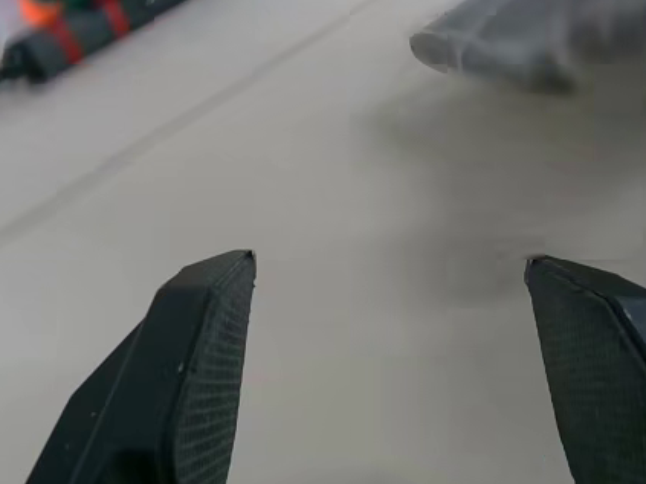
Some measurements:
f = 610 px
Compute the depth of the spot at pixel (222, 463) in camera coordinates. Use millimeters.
It's 76 mm away.
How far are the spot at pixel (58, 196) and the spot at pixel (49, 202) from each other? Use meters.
Somewhere around 0.005 m.
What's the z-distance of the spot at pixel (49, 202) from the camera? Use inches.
It's about 10.9 in away.
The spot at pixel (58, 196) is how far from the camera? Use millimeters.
Somewhere near 279 mm.
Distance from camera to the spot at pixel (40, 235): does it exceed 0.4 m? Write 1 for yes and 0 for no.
0
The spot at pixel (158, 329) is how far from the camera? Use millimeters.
71 mm.
